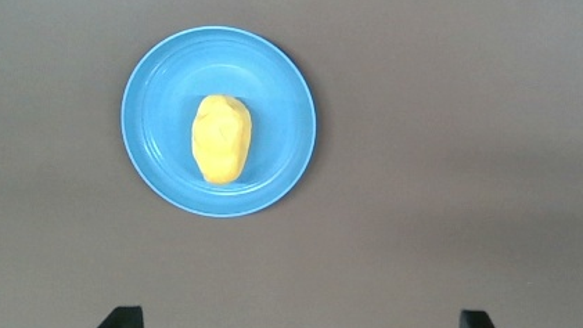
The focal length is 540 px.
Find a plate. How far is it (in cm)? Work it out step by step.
Location: (195, 62)
Edge pixels: (122, 121), (315, 121)
Span in the image = 315 - 122 = 193 px
Real span ≈ 19.9 cm
Distance from the camera = focal length · real span / span in the image = 540 · 19.9 / 193 = 55.7 cm
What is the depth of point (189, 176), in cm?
57.1
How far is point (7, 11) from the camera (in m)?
0.547
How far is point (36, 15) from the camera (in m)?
0.547
